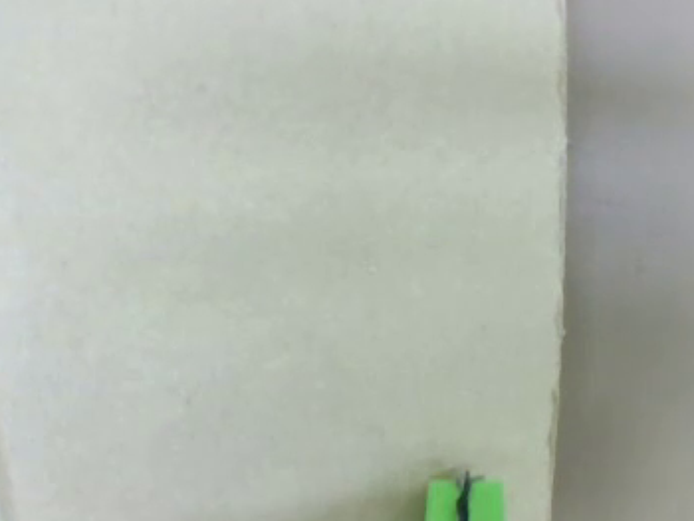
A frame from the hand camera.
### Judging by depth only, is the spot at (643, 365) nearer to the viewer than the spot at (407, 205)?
No.

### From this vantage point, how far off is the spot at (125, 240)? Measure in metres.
About 0.115 m.

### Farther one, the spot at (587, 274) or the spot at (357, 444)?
The spot at (587, 274).

